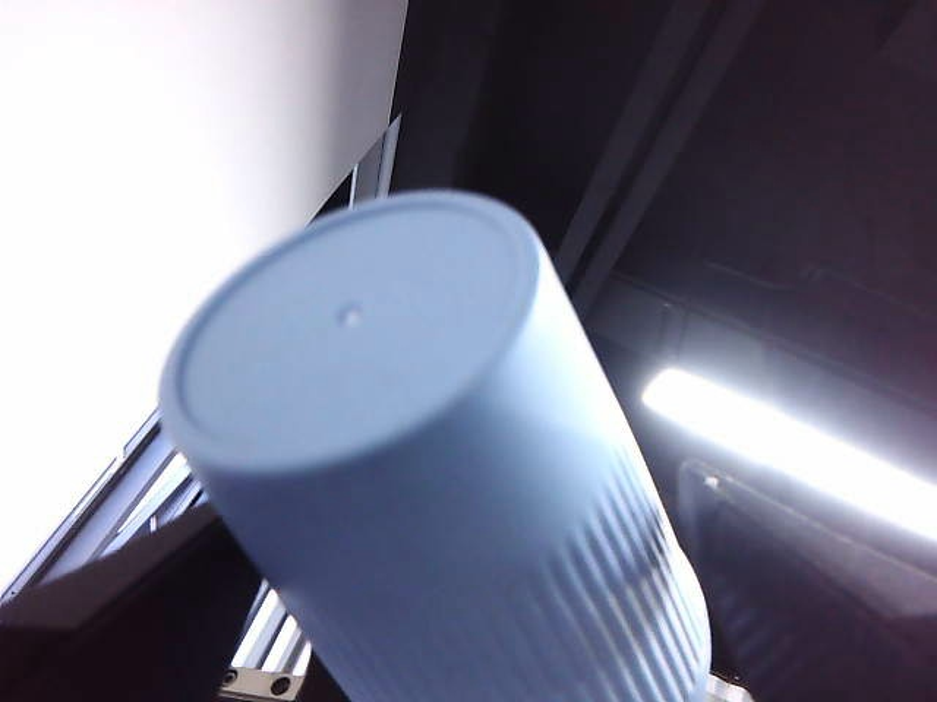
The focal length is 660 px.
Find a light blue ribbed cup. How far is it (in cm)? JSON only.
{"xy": [391, 410], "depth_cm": 8.2}
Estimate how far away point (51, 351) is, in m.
1.032
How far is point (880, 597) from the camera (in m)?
0.082
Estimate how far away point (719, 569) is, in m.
0.113
